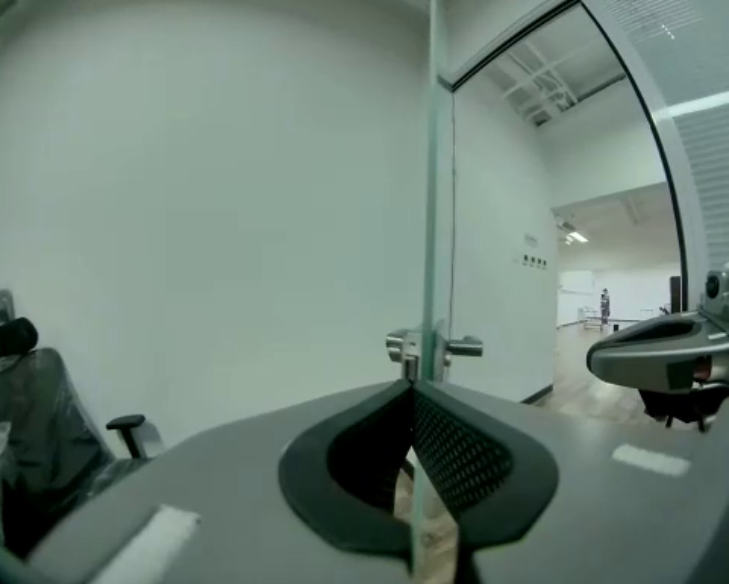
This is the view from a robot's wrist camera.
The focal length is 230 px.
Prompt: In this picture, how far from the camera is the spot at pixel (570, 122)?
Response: 55.9 inches

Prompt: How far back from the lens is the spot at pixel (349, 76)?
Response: 39.4 inches

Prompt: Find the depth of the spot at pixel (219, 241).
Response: 33.9 inches

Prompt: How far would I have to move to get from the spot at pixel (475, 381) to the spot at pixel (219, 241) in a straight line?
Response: 68.2 inches

